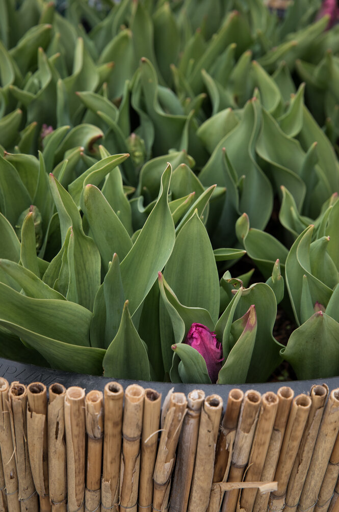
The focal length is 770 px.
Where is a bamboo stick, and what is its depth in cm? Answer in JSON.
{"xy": [167, 449], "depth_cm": 54.0}
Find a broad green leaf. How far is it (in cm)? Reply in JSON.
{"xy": [149, 249], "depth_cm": 59.1}
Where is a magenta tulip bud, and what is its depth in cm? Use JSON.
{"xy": [206, 348], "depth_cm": 57.0}
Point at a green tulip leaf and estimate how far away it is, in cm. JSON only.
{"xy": [127, 352], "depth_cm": 57.1}
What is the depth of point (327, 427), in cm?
54.5
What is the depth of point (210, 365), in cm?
58.3
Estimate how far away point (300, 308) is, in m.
0.62
